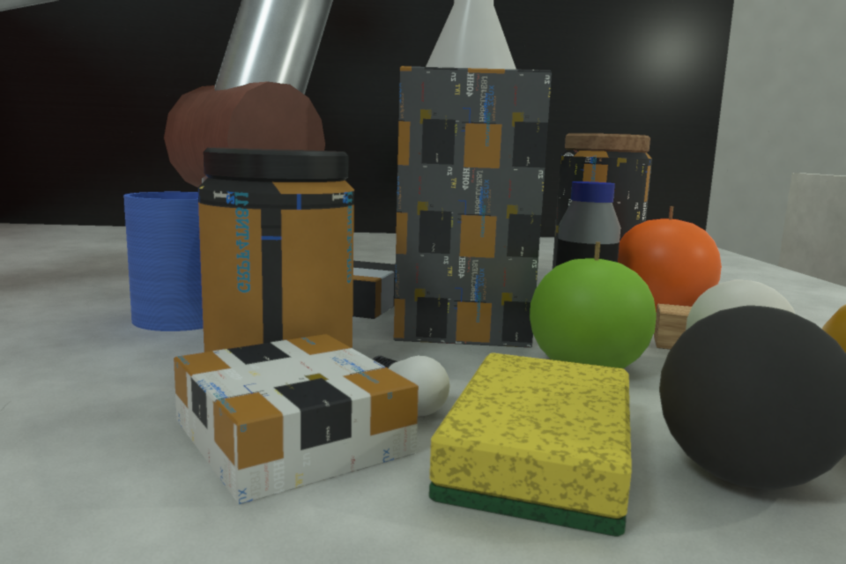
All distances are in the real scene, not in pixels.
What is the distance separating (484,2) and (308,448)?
40.4 cm

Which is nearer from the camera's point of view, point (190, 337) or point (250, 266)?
point (250, 266)

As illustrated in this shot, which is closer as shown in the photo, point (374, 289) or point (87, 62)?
point (374, 289)

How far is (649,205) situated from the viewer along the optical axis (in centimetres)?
94.3

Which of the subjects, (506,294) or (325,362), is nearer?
(325,362)

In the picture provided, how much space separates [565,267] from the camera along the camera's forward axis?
14.13 inches

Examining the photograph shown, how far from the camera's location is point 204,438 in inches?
9.88

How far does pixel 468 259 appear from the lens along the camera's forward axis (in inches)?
15.81

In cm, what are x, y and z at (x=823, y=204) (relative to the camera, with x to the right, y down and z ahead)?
(55.3, -10.6, 88.9)

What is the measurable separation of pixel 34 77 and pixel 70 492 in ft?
2.710

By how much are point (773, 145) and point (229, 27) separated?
11.521 feet

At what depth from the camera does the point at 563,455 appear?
0.213 meters

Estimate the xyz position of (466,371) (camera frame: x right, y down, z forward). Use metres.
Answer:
(0.025, 0.050, 0.364)

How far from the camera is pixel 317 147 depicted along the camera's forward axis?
0.569 meters

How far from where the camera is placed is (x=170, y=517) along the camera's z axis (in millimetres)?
214

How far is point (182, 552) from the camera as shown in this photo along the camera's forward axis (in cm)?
19.6

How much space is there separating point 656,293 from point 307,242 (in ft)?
0.929
